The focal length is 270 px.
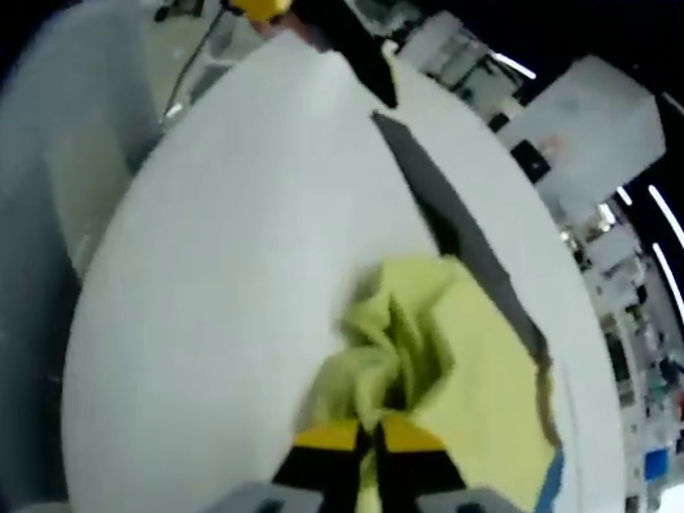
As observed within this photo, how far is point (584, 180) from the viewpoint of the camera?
1.710m

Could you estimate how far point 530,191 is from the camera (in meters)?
0.908

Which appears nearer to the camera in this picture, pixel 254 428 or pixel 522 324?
pixel 254 428

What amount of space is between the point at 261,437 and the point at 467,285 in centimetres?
22.5

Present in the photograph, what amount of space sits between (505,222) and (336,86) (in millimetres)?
417

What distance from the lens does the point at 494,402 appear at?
0.189 metres

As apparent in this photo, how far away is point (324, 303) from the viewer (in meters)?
0.179

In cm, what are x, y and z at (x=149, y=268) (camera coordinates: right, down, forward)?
(-11.7, 0.3, 13.5)

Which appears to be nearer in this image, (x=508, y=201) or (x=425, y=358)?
(x=425, y=358)

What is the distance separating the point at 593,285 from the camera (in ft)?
4.780

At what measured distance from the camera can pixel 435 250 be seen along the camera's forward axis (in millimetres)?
276

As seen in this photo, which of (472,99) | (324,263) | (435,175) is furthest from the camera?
(472,99)

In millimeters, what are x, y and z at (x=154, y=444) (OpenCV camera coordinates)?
(-96, 87, 86)

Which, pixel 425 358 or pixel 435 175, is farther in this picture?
pixel 435 175

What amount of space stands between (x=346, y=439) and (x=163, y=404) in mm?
96

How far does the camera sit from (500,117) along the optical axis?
8.249ft

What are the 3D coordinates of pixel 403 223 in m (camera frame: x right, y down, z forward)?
(0.063, -0.035, 0.274)

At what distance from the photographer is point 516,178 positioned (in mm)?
847

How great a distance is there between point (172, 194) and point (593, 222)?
2.737 m

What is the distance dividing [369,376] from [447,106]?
1.124m

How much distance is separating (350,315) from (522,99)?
11.312ft

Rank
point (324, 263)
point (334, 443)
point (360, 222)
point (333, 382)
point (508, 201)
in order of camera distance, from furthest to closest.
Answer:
point (508, 201), point (360, 222), point (324, 263), point (333, 382), point (334, 443)

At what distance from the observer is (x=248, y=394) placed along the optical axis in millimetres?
125
